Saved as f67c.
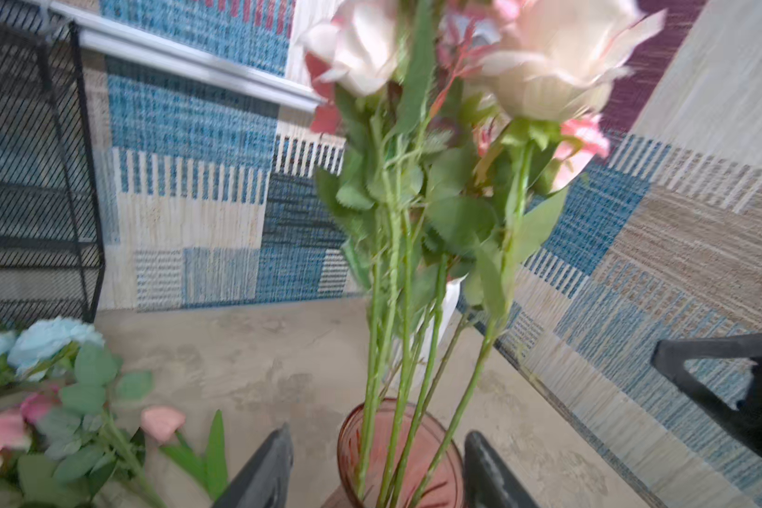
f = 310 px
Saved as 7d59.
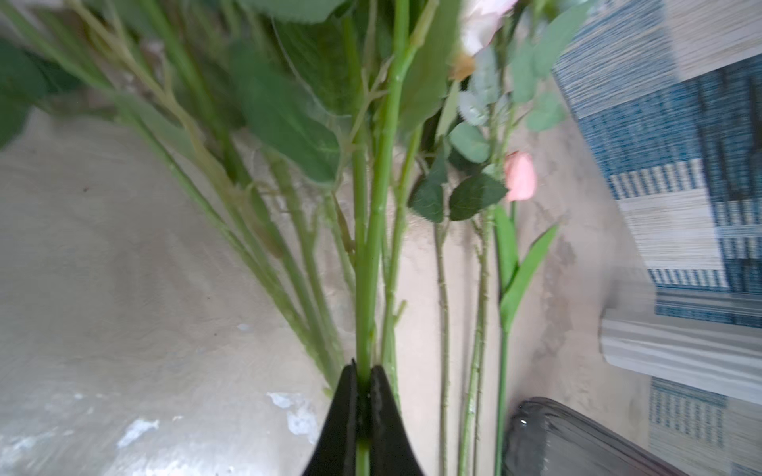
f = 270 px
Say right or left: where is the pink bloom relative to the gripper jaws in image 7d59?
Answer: right
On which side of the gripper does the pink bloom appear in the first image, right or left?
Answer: left
